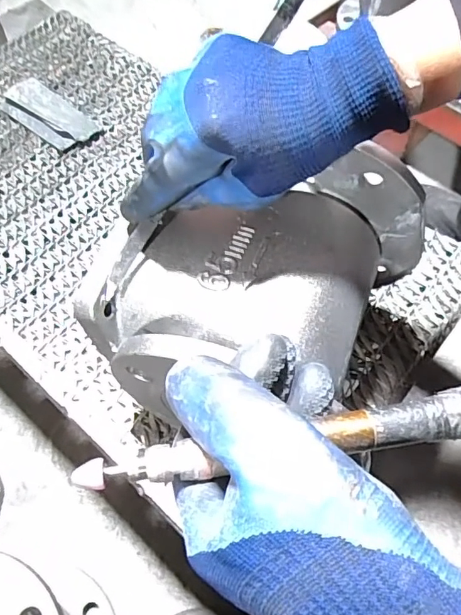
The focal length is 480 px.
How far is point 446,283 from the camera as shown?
48.9 centimetres

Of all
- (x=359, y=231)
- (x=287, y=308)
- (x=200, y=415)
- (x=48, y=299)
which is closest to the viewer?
(x=200, y=415)

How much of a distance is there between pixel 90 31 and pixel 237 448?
0.703 m

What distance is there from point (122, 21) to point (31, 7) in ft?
0.634

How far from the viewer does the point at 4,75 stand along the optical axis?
63.8 centimetres

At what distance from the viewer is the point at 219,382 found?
173mm

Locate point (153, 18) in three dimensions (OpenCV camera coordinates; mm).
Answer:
(-171, -642, 1070)

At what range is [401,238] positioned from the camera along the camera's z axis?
0.379 metres

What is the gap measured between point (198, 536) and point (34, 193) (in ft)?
1.573

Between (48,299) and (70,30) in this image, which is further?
(70,30)

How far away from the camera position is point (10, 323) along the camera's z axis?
1.508 feet

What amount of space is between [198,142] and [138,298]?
0.119 meters

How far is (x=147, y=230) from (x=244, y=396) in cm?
17.7

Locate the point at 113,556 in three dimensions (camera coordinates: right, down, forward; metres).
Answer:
(-0.131, 0.278, 0.537)

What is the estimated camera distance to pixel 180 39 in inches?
41.71

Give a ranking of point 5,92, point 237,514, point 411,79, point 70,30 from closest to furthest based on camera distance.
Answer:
point 237,514 < point 411,79 < point 5,92 < point 70,30

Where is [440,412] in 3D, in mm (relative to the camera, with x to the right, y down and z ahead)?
(84, 42, 193)

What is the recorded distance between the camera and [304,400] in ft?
0.729

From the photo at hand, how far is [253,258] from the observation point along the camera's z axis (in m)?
0.318

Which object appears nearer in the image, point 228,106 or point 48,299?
point 228,106

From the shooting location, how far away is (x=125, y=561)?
1.759 ft

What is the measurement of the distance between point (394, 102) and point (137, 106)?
454 millimetres
